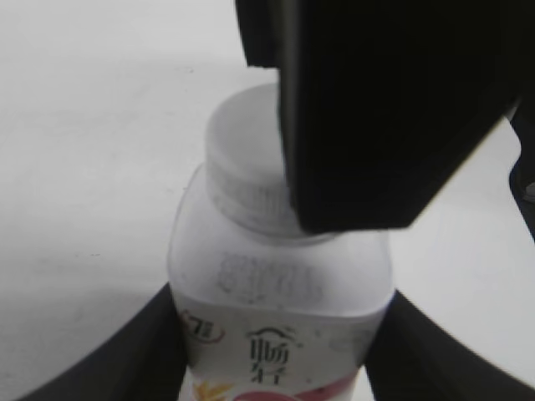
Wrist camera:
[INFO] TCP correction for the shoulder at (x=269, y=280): Left by 0 centimetres, up by 3 centimetres
